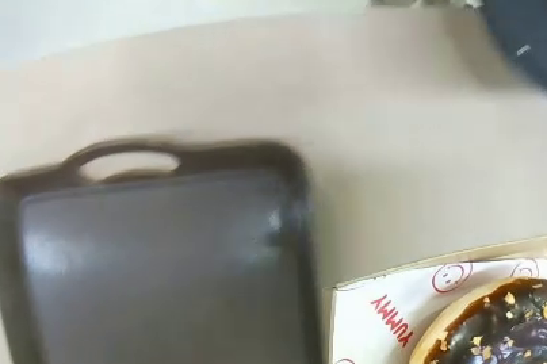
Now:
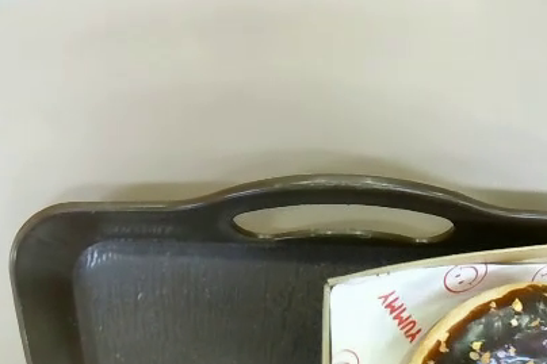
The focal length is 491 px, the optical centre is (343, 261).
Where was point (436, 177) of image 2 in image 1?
[177, 140]
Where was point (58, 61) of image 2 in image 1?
[4, 109]
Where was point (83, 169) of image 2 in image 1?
[18, 162]
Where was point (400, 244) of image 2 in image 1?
[161, 176]
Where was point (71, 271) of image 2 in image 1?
[12, 215]
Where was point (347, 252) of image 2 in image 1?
[138, 185]
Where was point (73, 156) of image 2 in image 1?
[13, 156]
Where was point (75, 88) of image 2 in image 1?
[13, 122]
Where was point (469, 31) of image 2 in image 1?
[187, 63]
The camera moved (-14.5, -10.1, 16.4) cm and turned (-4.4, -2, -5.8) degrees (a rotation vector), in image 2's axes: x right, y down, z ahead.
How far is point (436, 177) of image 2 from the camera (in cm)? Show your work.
In image 1: (177, 140)
Lens distortion: too large to triangulate
Estimated depth ≈ 19.7 cm
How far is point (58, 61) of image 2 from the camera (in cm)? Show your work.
In image 1: (4, 109)
Lens distortion: too large to triangulate
Estimated depth ≈ 18.5 cm
